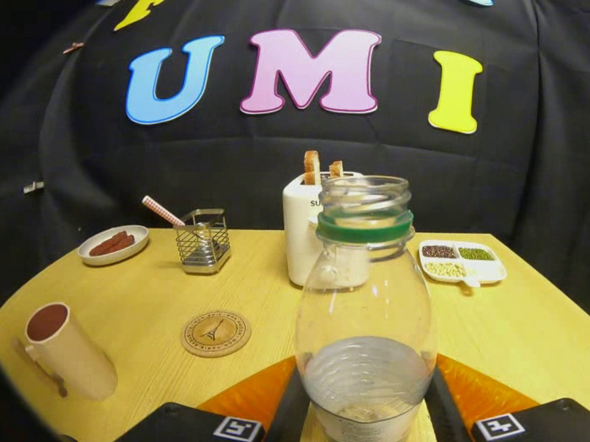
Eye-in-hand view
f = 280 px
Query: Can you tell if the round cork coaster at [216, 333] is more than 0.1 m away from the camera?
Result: yes
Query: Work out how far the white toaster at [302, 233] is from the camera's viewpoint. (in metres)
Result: ~0.370 m
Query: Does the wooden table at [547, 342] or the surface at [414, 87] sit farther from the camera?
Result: the surface at [414, 87]
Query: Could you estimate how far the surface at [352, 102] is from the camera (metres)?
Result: ~0.653 m
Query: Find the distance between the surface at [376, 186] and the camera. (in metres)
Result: ~0.085 m
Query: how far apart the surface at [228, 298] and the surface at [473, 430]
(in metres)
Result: ~0.355 m
